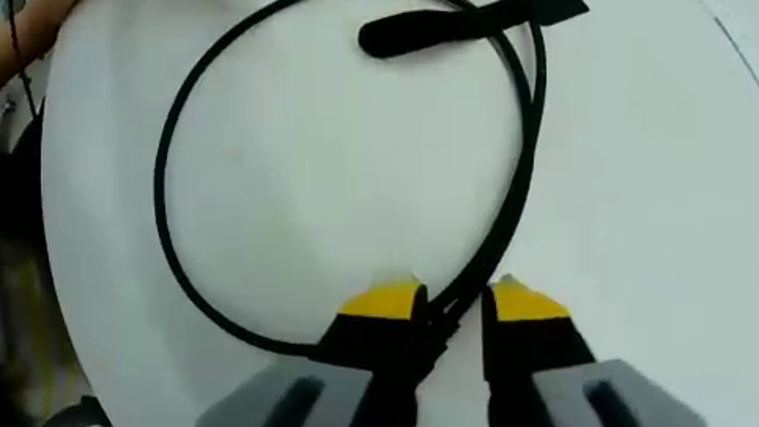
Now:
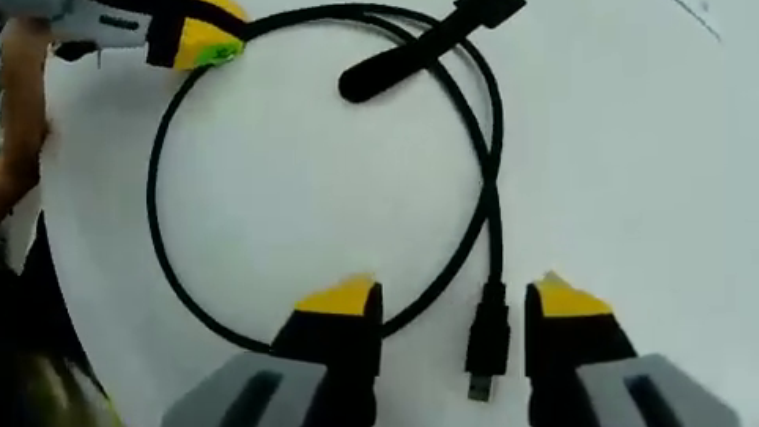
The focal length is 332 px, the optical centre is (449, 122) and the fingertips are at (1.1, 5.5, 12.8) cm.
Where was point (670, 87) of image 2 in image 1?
[709, 145]
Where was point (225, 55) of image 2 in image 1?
out of view
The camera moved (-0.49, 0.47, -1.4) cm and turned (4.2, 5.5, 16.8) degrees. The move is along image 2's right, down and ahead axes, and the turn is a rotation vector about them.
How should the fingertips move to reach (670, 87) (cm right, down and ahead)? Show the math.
In image 1: (709, 145)
Lens distortion: too large to triangulate
Depth ≈ 20.6 cm
Right of the camera ≈ 16.3 cm
Down from the camera ≈ -2.6 cm
From the fingertips = (right, down, depth) - fingertips = (16.3, -2.6, 20.6) - (1.1, 5.5, 12.8) = (15.2, -8.1, 7.8) cm
Between the fingers? no
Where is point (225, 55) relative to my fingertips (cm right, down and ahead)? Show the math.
In image 1: out of view, so can't triangulate
Depth ≈ 17.3 cm
Right of the camera ≈ -14.2 cm
Down from the camera ≈ -4.2 cm
From the fingertips = (right, down, depth) - fingertips = (-14.2, -4.2, 17.3) - (1.1, 5.5, 12.8) = (-15.3, -9.7, 4.5) cm
Between the fingers? no
